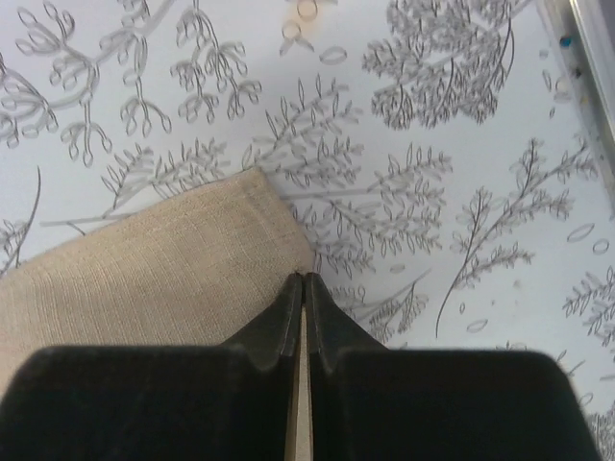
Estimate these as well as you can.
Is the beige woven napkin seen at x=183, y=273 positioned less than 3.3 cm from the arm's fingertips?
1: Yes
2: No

2: No

